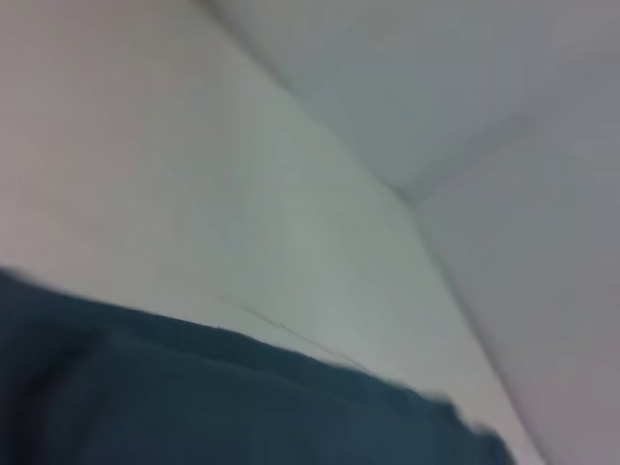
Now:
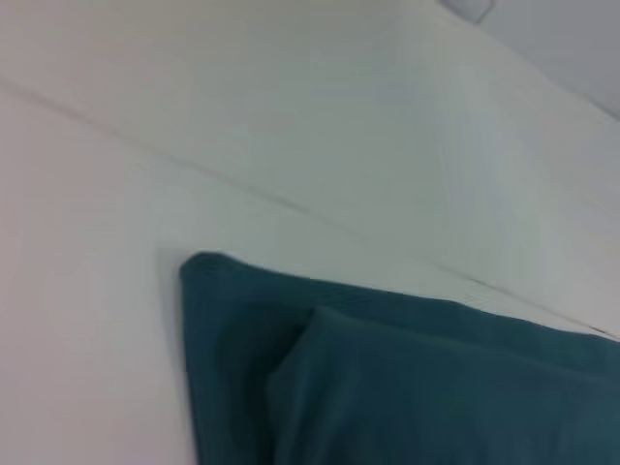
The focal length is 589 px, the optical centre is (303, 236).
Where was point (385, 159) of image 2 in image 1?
[204, 199]
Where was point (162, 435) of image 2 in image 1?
out of view
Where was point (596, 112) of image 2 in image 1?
[384, 188]
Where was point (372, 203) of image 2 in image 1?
[188, 238]
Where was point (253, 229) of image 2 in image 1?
[68, 246]
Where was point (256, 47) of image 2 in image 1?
[88, 71]
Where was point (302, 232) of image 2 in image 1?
[118, 255]
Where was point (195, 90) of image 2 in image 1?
[20, 100]
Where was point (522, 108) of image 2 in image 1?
[326, 173]
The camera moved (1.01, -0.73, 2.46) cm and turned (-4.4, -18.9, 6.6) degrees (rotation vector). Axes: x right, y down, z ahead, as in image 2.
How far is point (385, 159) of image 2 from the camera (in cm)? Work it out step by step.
In image 1: (204, 199)
Lens distortion: small
With the camera's turn undone = (204, 199) rotated by (4.4, 18.9, -6.6) degrees = (393, 153)
Parallax in x = 393 − 385 = 8 px, too small to triangulate
Estimated depth ≈ 43.8 cm
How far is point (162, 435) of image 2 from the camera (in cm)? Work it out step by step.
In image 1: out of view, so can't triangulate
Estimated depth ≈ 20.9 cm
